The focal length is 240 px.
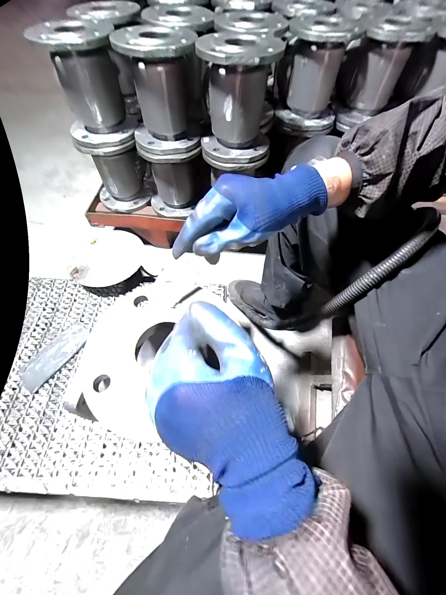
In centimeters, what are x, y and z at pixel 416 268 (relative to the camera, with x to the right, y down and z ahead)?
(26.3, -3.9, 32.9)

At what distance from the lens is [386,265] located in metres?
0.33

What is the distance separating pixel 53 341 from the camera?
0.48 m

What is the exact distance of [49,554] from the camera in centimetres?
46.4

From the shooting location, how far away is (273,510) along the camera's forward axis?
0.453 ft

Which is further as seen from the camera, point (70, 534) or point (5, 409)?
point (70, 534)

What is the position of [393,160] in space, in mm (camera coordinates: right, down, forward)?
(167, -134, 238)

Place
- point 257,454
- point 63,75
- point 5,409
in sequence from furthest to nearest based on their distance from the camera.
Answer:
point 63,75, point 5,409, point 257,454

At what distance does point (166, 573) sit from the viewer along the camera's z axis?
0.19 m

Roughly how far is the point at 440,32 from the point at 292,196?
0.79 metres

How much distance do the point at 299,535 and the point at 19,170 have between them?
1383 millimetres

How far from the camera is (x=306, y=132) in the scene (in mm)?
729

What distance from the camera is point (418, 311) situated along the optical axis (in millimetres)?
299

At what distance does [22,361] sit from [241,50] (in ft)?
2.40

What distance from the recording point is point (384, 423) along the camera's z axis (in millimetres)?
274

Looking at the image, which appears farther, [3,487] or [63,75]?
[63,75]

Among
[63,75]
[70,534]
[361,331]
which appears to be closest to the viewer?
[361,331]

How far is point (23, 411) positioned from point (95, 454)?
0.507 ft

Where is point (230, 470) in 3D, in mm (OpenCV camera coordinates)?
(5, 107, 151)

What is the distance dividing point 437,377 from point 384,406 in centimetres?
6.7

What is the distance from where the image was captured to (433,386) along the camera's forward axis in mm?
247

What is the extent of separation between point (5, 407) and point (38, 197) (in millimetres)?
901

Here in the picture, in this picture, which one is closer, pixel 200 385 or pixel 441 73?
pixel 200 385
